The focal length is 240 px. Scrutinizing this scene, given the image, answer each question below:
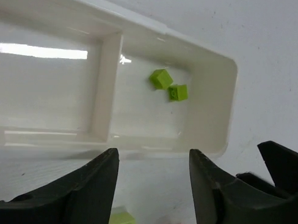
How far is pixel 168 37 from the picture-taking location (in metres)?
0.187

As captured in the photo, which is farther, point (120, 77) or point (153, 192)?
point (153, 192)

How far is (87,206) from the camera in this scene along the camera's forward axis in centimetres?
8.5

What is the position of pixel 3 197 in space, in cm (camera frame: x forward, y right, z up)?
(18.6, -11.1, -6.6)

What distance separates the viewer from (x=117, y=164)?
0.474 ft

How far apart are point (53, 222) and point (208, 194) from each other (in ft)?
0.169

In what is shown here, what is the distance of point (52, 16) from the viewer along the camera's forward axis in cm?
16.7

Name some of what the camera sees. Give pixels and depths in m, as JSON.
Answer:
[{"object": "white tray", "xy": [229, 108], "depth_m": 0.232}]

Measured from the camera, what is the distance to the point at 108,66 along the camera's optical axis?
196 mm

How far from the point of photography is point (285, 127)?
413 mm

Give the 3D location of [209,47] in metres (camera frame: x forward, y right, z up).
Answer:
(0.206, 0.053, 0.055)

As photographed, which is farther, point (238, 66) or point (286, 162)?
point (238, 66)

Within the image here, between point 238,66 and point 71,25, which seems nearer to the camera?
point 71,25

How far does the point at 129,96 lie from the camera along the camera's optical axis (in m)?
0.232

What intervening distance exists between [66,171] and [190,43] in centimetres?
15.1

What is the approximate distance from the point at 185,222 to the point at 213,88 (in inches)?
6.91

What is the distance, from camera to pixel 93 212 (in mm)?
93

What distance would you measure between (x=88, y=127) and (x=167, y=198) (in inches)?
5.20
